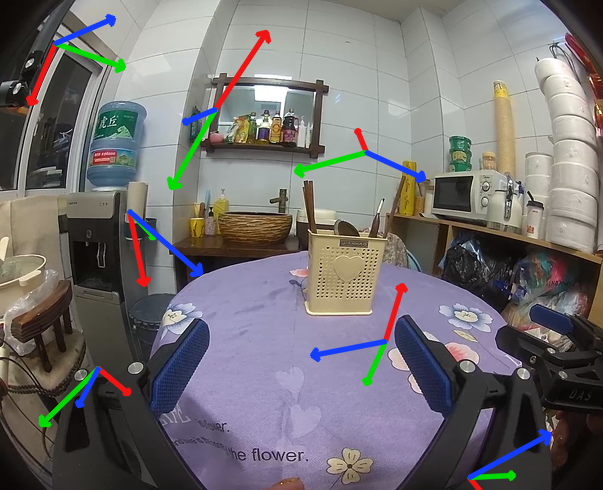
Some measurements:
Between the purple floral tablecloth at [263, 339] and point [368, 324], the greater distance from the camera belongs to point [368, 324].
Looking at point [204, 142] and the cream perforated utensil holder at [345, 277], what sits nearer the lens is the cream perforated utensil holder at [345, 277].
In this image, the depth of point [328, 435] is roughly 16.8 centimeters.
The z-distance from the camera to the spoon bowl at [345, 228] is 41.1 centimeters.
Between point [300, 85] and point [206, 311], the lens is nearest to point [206, 311].
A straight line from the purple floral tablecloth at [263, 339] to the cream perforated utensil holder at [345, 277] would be 18.1 centimeters long.
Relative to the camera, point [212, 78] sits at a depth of 112.5 centimeters.
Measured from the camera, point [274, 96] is 126.6 centimeters away.
